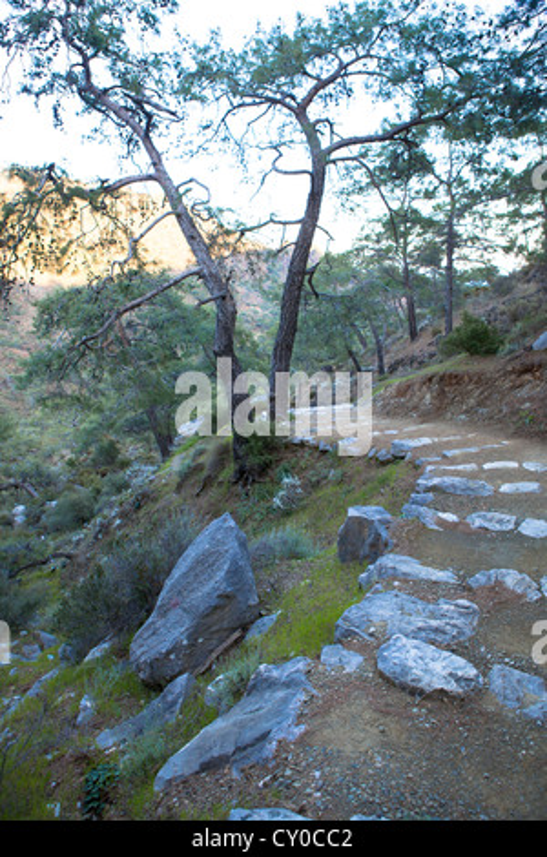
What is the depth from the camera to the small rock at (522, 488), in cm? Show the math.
Opposite edges: (499, 489), (540, 487)
Physical size across the line of sight ≈ 37.8 cm
Apparent size = √((540 − 499)² + (489 − 487)²) = 41 px
Focal length ≈ 450 px
Distance = focal length × physical size ÷ apparent size = 450 × 37.8 ÷ 41 = 414.9 cm
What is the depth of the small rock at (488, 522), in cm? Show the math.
Opposite edges: (466, 518), (516, 524)
Physical size across the line of sight ≈ 38.9 cm
Apparent size = √((516 − 466)² + (524 − 518)²) = 50 px
Distance = focal length × physical size ÷ apparent size = 450 × 38.9 ÷ 50 = 350.1 cm
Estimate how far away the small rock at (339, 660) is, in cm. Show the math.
Opposite edges: (320, 653), (363, 662)
Physical size across the line of sight ≈ 21.7 cm
Apparent size = √((363 − 320)² + (662 − 653)²) = 44 px
Distance = focal length × physical size ÷ apparent size = 450 × 21.7 ÷ 44 = 221.9 cm
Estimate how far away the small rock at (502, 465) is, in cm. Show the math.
Opposite edges: (482, 466), (519, 464)
Physical size across the line of sight ≈ 38.0 cm
Apparent size = √((519 − 482)² + (466 − 464)²) = 37 px
Distance = focal length × physical size ÷ apparent size = 450 × 38.0 ÷ 37 = 462.2 cm
